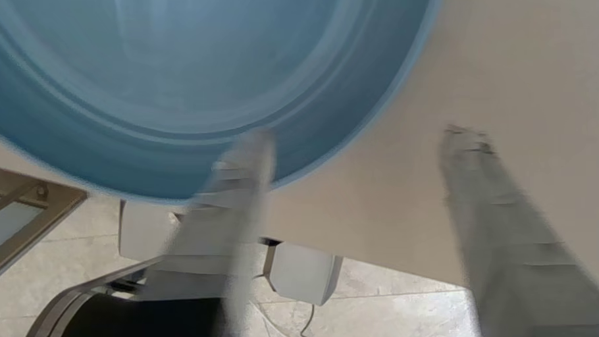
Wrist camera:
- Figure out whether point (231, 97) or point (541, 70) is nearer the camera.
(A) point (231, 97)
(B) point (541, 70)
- B
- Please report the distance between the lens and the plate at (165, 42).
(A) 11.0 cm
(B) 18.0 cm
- B
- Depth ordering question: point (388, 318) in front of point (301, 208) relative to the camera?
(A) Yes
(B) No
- B
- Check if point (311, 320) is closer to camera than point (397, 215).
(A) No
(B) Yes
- A
